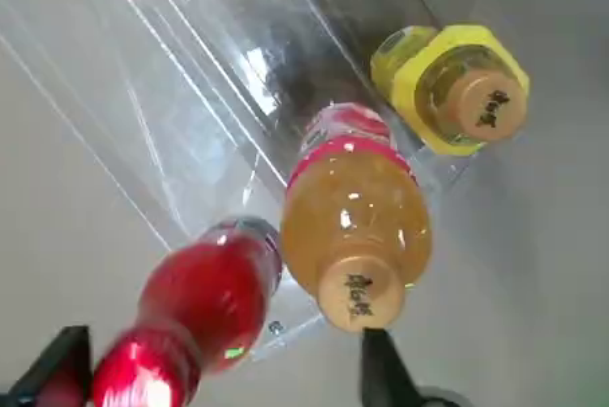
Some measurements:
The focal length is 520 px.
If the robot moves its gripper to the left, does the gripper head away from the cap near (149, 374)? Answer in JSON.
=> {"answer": false}
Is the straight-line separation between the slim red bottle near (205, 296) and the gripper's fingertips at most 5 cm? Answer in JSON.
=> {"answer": true}
